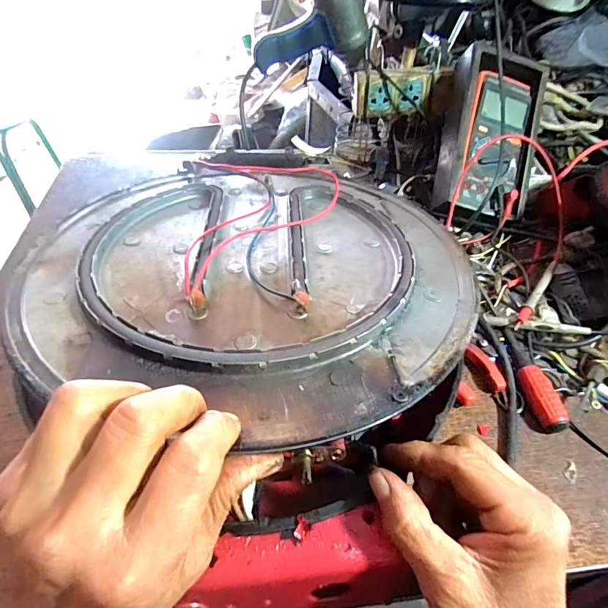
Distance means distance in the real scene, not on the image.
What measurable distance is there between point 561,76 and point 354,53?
41.8cm

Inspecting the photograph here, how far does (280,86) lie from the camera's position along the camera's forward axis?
6.201 ft

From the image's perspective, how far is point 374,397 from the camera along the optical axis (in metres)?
0.224

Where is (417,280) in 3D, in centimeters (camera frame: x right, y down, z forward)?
(8.3, -1.7, 30.7)

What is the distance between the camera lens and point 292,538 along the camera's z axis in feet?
0.741

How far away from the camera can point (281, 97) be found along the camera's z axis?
1.878 metres

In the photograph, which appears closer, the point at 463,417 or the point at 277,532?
the point at 277,532

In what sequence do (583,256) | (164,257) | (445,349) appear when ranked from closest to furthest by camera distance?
(445,349) → (164,257) → (583,256)

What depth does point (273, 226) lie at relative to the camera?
1.185 ft

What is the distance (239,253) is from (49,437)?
0.200 metres

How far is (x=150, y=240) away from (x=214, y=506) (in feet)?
0.745

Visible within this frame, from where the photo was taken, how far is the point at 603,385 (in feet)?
1.233

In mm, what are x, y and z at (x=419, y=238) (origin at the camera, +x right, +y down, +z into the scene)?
(99, -56, 360)

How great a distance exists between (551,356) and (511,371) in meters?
0.062

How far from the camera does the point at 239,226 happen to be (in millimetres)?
359

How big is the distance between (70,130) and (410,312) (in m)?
2.507

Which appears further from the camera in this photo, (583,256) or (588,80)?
(588,80)

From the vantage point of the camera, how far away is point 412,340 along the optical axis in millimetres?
261

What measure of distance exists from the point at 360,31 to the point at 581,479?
56.1 cm

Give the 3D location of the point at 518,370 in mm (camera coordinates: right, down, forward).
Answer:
(194, 60, 379)

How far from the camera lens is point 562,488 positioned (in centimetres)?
32.2

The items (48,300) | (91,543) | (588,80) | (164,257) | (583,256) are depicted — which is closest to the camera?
(91,543)
